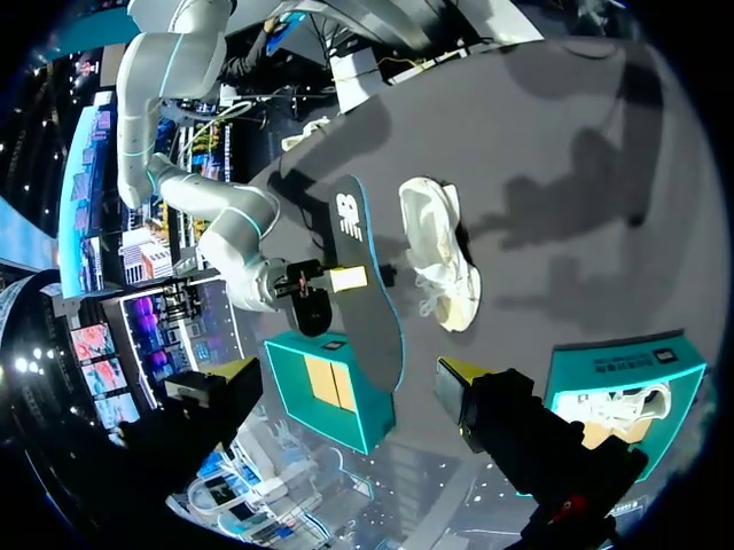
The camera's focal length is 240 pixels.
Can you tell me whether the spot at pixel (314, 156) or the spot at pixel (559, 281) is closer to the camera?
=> the spot at pixel (559, 281)
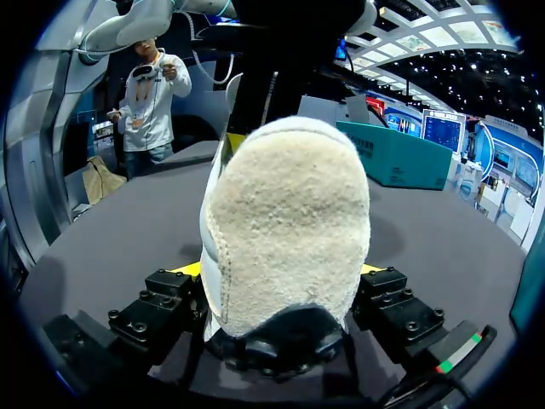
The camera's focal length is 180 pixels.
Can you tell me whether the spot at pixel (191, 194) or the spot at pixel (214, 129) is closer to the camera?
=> the spot at pixel (191, 194)
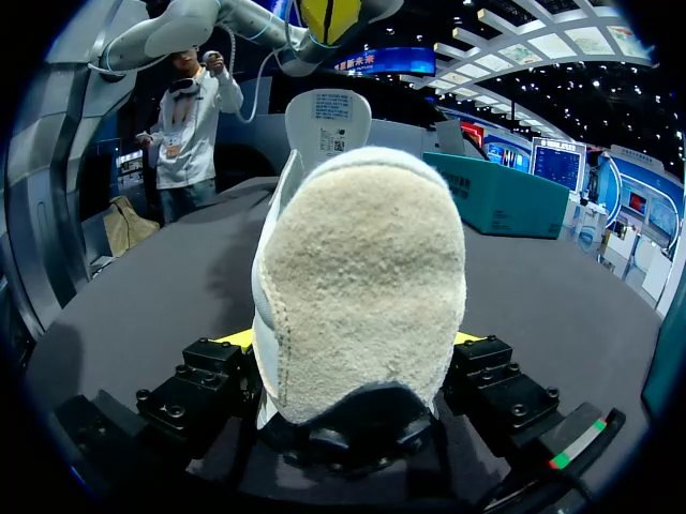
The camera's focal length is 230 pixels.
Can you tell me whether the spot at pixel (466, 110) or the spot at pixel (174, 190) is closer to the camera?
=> the spot at pixel (174, 190)
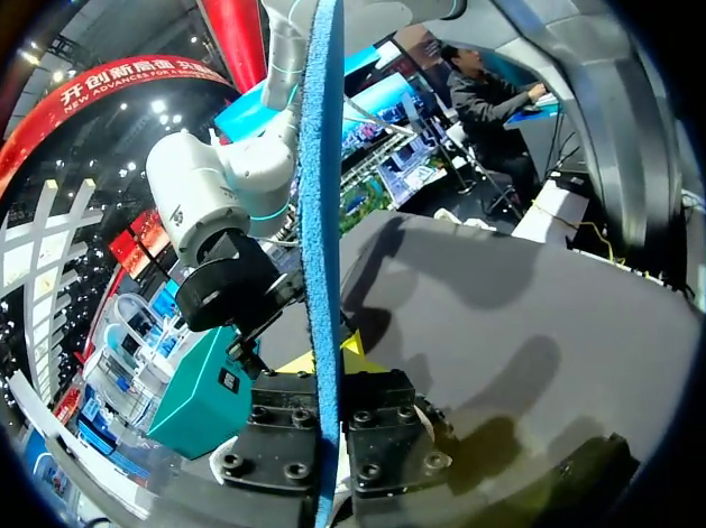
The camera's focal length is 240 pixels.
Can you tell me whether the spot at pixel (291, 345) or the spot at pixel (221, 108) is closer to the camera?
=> the spot at pixel (291, 345)
